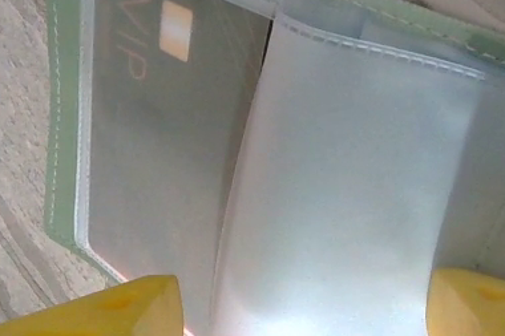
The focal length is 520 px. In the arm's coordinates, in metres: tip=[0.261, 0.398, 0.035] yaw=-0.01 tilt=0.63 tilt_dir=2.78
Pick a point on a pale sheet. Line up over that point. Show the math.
Pale sheet: pixel (339, 179)
Where the gripper would land: (326, 278)
Gap right in the picture ~ 0.003 m
Gap up in the picture ~ 0.021 m
Picture right, in the arm's axes = (cos(yaw), sin(yaw)) = (cos(-0.01), sin(-0.01)) = (1.000, -0.010)
Picture up, in the arm's axes = (-sin(yaw), cos(yaw)) = (0.010, 1.000)
Move = gap right * picture right + gap up * picture up = 0.003 * (1.000, -0.010) + 0.021 * (0.010, 1.000) = (0.003, 0.021) m
Goal = tip + move = (0.261, 0.398) + (0.003, 0.021) = (0.264, 0.419) m
Length of the move = sqrt(0.003**2 + 0.021**2) = 0.021 m
Lined up before the move (within 0.02 m)? 0.021 >= 0.02, so no
